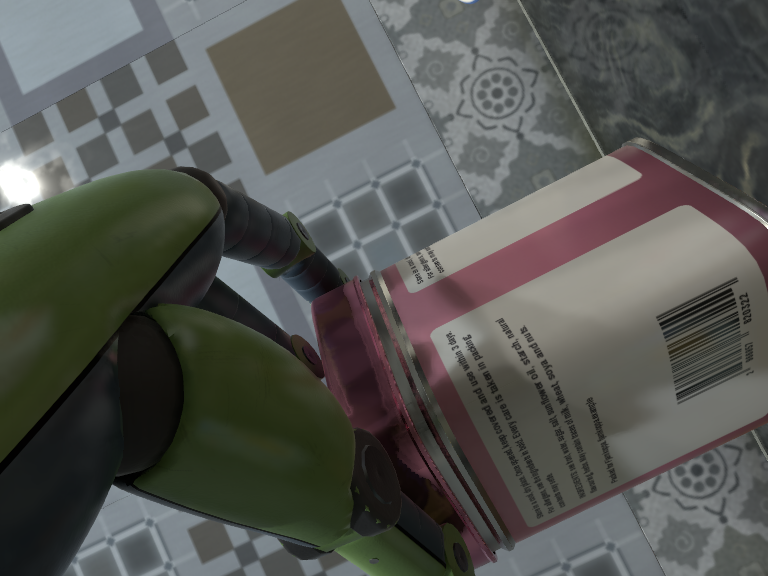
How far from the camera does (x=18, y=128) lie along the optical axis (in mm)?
458

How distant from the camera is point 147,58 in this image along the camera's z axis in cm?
45.1

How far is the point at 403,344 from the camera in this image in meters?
0.153

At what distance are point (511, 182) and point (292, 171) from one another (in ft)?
0.530

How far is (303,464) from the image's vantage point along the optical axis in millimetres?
93

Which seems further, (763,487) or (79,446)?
(763,487)

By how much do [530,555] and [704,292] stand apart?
326 millimetres

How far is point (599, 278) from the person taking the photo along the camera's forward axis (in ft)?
0.470

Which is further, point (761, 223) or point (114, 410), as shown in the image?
point (761, 223)

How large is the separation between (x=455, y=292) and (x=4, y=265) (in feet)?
0.369

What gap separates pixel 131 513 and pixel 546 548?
30.1cm

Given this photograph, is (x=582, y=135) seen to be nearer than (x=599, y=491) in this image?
No

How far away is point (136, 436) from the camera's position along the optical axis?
0.075m

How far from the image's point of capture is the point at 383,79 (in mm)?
432

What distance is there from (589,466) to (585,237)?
0.061 meters

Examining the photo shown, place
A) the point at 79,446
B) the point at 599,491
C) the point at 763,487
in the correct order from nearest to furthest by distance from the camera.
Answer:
the point at 79,446
the point at 599,491
the point at 763,487

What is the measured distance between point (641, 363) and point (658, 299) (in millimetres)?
16

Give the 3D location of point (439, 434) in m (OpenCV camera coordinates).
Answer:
(0.013, 0.034, 0.136)

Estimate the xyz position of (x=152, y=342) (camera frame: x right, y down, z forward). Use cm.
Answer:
(-3.1, 0.7, 7.8)

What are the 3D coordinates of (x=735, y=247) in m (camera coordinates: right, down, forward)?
(0.082, -0.009, 0.135)

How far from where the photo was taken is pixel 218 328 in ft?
0.280

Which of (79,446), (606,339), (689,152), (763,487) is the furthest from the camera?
(763,487)

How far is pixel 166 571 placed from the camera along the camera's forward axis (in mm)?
425
